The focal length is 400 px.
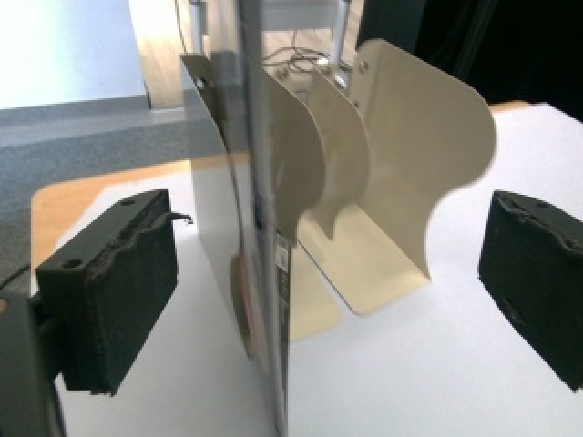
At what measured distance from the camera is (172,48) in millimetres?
2254

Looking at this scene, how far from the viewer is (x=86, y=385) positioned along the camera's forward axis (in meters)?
0.072

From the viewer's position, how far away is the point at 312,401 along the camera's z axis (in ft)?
0.894

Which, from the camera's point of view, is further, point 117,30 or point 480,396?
point 117,30

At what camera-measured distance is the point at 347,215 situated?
1.350 ft

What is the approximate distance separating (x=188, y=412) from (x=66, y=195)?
0.911 ft

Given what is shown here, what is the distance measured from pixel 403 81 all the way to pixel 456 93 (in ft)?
0.177

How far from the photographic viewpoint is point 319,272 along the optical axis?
35.5 centimetres

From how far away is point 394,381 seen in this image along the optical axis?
28.7 centimetres

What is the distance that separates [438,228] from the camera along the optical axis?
0.412 m

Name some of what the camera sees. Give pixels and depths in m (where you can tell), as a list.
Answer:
- magazine (259, 226)
- file rack (392, 155): 0.357 m

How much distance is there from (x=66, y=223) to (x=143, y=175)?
0.098 meters

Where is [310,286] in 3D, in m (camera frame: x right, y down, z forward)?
(0.017, 0.059, 0.341)

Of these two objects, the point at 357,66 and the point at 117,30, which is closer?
the point at 357,66

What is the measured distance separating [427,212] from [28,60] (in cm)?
161.7

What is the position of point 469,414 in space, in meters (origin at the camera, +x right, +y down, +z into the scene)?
(0.126, 0.139, 0.274)

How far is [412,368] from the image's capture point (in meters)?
0.296

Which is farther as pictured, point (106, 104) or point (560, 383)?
point (106, 104)
